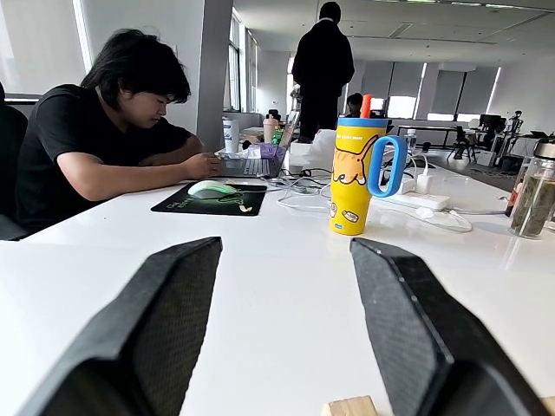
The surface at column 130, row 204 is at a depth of 0.63 meters.
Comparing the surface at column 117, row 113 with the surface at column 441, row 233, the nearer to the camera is the surface at column 441, row 233.
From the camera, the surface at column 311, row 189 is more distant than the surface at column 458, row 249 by 0.36 meters.
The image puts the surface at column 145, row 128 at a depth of 0.88 meters.
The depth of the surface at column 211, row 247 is 0.09 meters.
